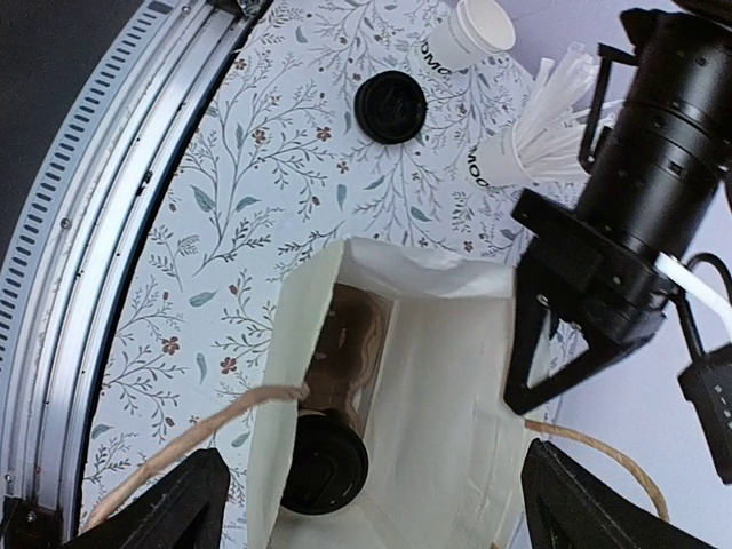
Input: What's the depth to the point at (468,182)? Reply in plain English.
Output: The point at (468,182) sits about 53.6cm away.
Input: Which is at a greater distance from the camera, the point at (140,380) or the point at (297,53)? Reply in plain English.
Output: The point at (297,53).
Input: Which of the point at (555,275) and the point at (285,275) is at the front, depth-wise? Reply in plain English.
Output: Should be the point at (555,275).
